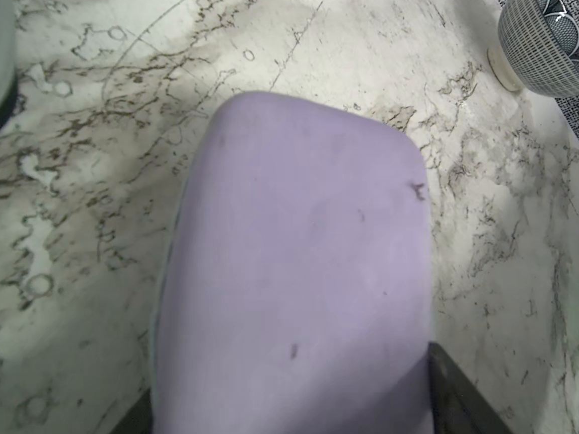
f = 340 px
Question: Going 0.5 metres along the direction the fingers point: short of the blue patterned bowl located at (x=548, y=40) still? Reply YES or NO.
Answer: NO

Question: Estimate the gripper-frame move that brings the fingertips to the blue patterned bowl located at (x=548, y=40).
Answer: Move 20.3 centimetres right, 5.0 centimetres up and 23.2 centimetres forward.

